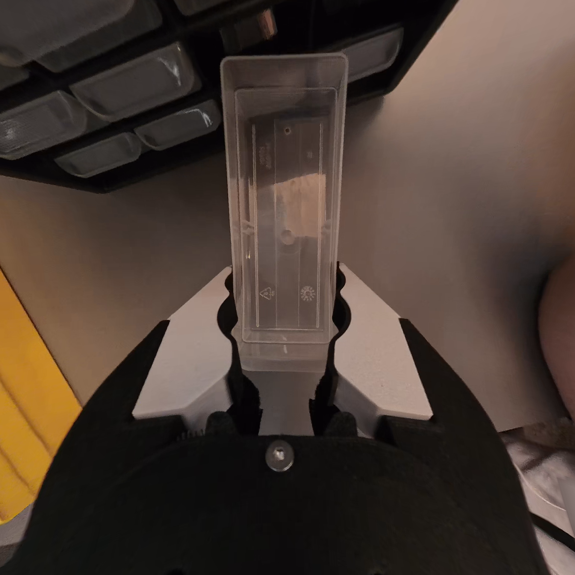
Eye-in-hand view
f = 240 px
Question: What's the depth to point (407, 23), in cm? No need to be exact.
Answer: about 14 centimetres

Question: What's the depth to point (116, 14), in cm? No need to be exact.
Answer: about 8 centimetres

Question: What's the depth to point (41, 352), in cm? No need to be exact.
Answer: about 25 centimetres

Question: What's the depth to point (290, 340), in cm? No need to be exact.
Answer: about 15 centimetres

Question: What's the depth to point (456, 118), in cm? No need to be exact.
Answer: about 20 centimetres

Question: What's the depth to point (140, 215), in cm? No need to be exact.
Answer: about 23 centimetres

